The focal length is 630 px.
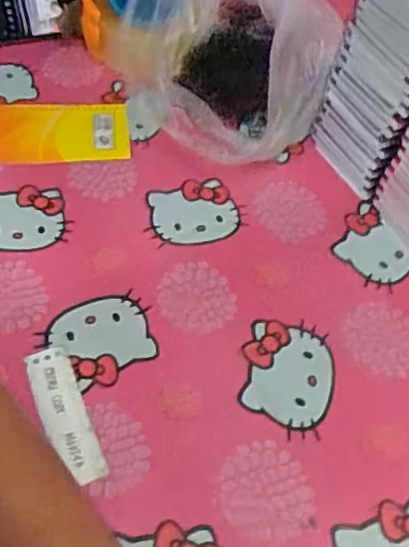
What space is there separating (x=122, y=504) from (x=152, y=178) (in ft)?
0.967

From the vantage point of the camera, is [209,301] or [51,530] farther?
[209,301]

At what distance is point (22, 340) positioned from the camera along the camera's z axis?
476 millimetres

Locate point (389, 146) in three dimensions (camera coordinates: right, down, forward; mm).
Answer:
(159, -108, 541)

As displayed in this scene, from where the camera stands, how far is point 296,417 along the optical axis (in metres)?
0.456

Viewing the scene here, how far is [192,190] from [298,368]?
0.197m

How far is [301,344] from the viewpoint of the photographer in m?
0.491

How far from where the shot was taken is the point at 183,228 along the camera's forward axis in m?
0.551

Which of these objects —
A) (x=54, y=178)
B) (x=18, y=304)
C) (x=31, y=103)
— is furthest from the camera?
(x=31, y=103)

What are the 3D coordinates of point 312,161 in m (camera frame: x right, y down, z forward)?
(0.105, -0.108, 0.609)

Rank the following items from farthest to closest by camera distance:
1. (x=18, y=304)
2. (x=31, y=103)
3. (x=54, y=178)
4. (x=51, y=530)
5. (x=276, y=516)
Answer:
(x=31, y=103) → (x=54, y=178) → (x=18, y=304) → (x=276, y=516) → (x=51, y=530)

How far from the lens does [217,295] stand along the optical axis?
0.516 meters

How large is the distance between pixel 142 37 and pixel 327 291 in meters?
0.329

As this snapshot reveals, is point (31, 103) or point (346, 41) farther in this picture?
point (31, 103)

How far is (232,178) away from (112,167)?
4.48 inches

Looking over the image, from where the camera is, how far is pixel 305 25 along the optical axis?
663 mm

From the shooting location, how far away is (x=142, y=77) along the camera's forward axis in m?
0.642

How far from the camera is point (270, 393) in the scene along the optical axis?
466mm

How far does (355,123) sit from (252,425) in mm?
290

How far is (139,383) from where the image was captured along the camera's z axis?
1.521 feet

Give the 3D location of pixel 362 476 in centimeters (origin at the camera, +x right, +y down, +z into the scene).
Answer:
(10.9, 14.0, 43.3)

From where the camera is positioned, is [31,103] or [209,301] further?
[31,103]

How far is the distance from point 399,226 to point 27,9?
0.454 metres
